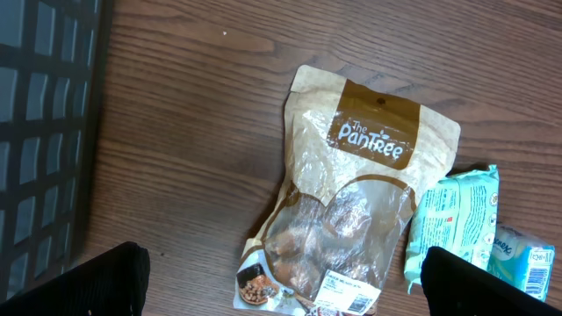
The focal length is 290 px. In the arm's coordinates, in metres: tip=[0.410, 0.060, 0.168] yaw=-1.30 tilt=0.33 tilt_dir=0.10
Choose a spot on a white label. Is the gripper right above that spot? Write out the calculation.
White label: pixel (346, 295)
Spot straight below the gripper: (269, 170)
Gap right in the image ≈ 0.066 m
Gap up in the image ≈ -0.105 m
Image right, in the arm's axes = (cos(yaw), sin(yaw)) = (cos(-1.30), sin(-1.30)) = (0.267, -0.964)
Image up, in the arm's axes = (-sin(yaw), cos(yaw)) = (0.964, 0.267)
Move = gap right · image right + gap up · image up = 0.066 · (0.267, -0.964) + (-0.105) · (0.964, 0.267) = (-0.084, -0.092) m
Target = tip + move = (0.410, 0.060) + (-0.084, -0.092) = (0.326, -0.032) m
Distance to move = √((-0.084)² + (-0.092)²) = 0.125 m
Lined up (within 0.02 m)? 0.125 ≥ 0.02, so no
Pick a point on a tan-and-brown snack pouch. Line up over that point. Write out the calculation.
Tan-and-brown snack pouch: pixel (371, 144)
Spot straight below the gripper: (269, 170)
Gap right in the image ≈ 0.082 m
Gap up in the image ≈ 0.028 m
Image right, in the arm's axes = (cos(yaw), sin(yaw)) = (cos(-1.30), sin(-1.30)) = (0.267, -0.964)
Image up, in the arm's axes = (-sin(yaw), cos(yaw)) = (0.964, 0.267)
Move = gap right · image right + gap up · image up = 0.082 · (0.267, -0.964) + 0.028 · (0.964, 0.267) = (0.049, -0.072) m
Target = tip + move = (0.410, 0.060) + (0.049, -0.072) = (0.459, -0.012) m
Distance to move = √(0.049² + (-0.072)²) = 0.087 m
Already lined up (within 0.02 m)? 0.087 ≥ 0.02, so no
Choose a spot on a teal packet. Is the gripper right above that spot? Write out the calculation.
Teal packet: pixel (455, 215)
Spot straight below the gripper: (269, 170)
Gap right in the image ≈ 0.166 m
Gap up in the image ≈ -0.036 m
Image right, in the arm's axes = (cos(yaw), sin(yaw)) = (cos(-1.30), sin(-1.30)) = (0.267, -0.964)
Image up, in the arm's axes = (-sin(yaw), cos(yaw)) = (0.964, 0.267)
Move = gap right · image right + gap up · image up = 0.166 · (0.267, -0.964) + (-0.036) · (0.964, 0.267) = (0.010, -0.170) m
Target = tip + move = (0.410, 0.060) + (0.010, -0.170) = (0.420, -0.110) m
Distance to move = √(0.010² + (-0.170)²) = 0.170 m
Lined up (within 0.02 m)? 0.170 ≥ 0.02, so no
